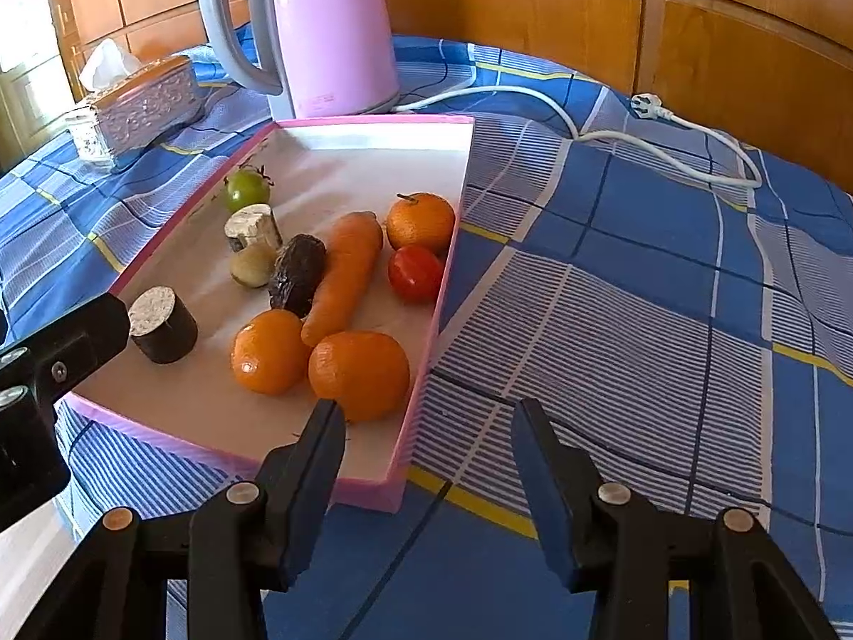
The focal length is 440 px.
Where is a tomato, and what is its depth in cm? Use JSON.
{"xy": [414, 268], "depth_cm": 21.3}
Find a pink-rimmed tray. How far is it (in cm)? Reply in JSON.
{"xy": [327, 168], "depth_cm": 33.7}
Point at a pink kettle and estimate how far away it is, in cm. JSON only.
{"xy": [320, 21], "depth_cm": 32.7}
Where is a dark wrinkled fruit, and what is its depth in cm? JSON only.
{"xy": [300, 268], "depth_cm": 19.9}
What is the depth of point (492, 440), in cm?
16.9
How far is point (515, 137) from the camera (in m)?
0.34
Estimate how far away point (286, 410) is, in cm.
17.9
